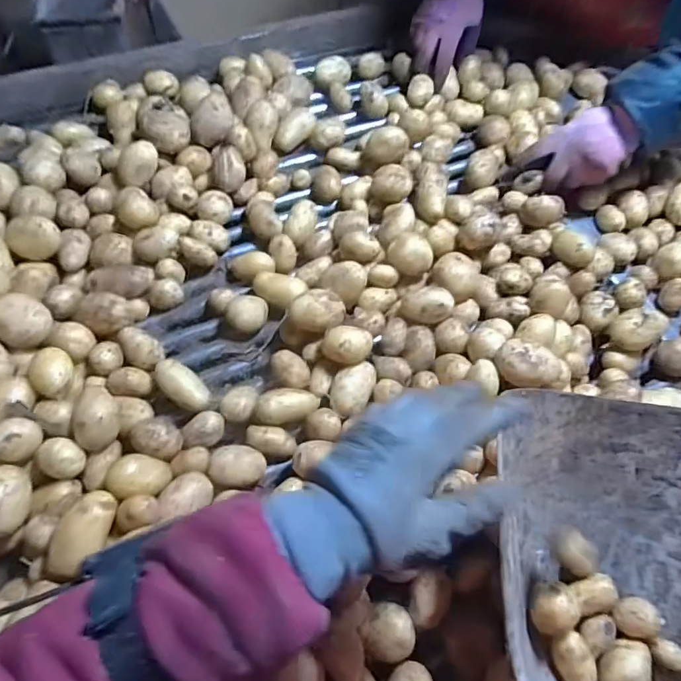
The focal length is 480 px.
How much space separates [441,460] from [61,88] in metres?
0.75

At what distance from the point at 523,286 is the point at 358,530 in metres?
0.39

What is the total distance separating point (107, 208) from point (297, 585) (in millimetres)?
515

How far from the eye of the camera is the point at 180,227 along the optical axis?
1.961ft

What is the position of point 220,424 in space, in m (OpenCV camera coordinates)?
(-0.122, 0.086, 0.487)

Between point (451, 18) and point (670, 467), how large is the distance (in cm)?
66.6

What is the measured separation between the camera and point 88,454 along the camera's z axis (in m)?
0.45

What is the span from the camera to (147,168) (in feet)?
1.99

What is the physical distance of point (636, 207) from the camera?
0.65 m

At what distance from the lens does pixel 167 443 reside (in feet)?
1.49

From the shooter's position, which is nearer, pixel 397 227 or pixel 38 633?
pixel 38 633

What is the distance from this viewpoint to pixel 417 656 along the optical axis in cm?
39.7

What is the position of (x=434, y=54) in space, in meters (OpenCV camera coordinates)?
(0.141, -0.432, 0.723)

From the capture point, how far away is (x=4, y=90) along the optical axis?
0.67m

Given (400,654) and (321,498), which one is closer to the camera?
(321,498)

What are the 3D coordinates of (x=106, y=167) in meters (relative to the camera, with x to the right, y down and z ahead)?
(-0.307, -0.227, 0.634)

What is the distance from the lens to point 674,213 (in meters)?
0.64

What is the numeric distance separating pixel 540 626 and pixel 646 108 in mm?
574

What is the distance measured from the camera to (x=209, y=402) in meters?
0.50

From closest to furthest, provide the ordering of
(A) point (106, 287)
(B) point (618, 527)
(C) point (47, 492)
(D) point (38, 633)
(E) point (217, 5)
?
(D) point (38, 633), (B) point (618, 527), (C) point (47, 492), (A) point (106, 287), (E) point (217, 5)

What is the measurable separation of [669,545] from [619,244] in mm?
380

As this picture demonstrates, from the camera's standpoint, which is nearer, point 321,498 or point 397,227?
point 321,498

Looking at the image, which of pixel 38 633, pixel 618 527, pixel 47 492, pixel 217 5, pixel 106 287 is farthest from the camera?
pixel 217 5
